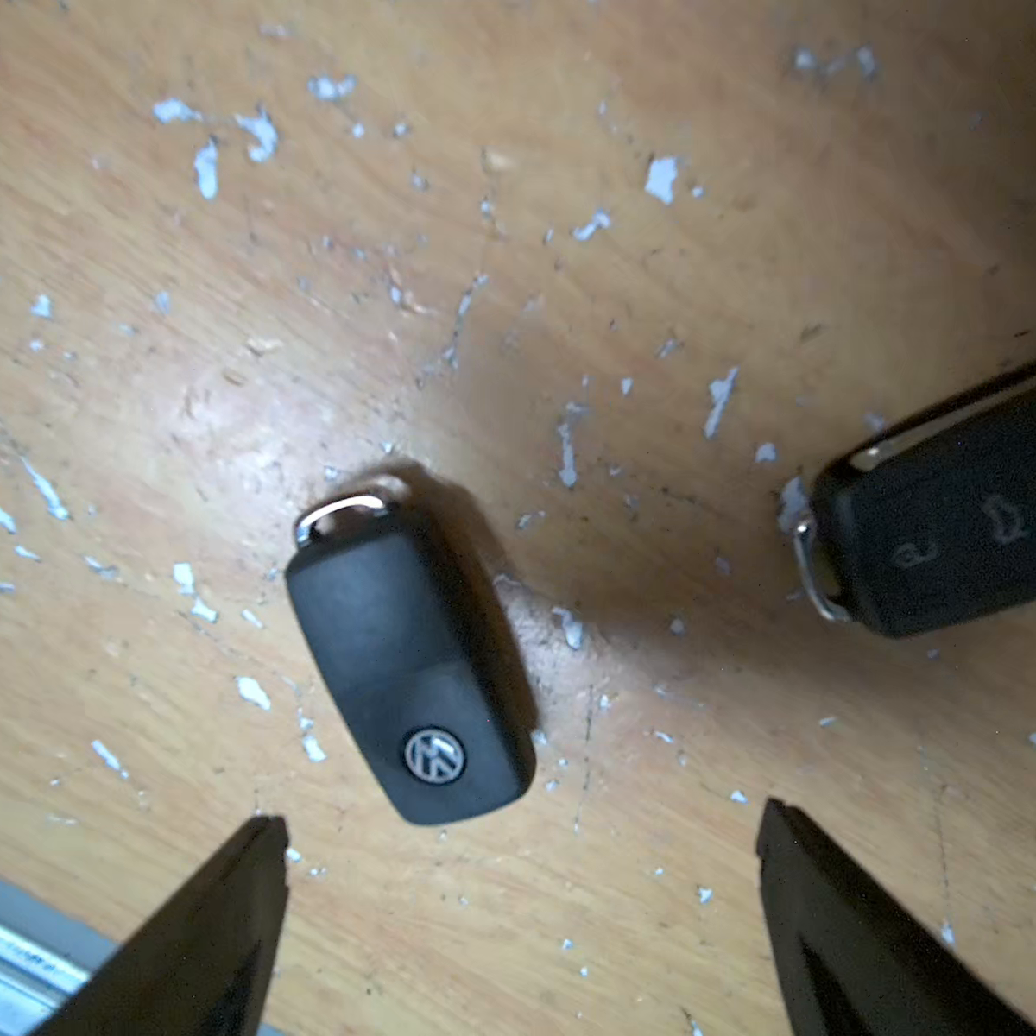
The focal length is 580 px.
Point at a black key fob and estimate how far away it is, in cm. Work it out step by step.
Location: (404, 641)
Edge pixels: (334, 500), (489, 810)
Apparent span = sqrt((489 - 334)**2 + (810 - 500)**2) = 347 px
Real span ~ 6.7 cm
Depth = focal length * real span / apparent span = 580 * 6.7 / 347 = 11.2 cm
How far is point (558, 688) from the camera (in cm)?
12.9
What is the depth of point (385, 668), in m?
0.112
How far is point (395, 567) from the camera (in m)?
0.107
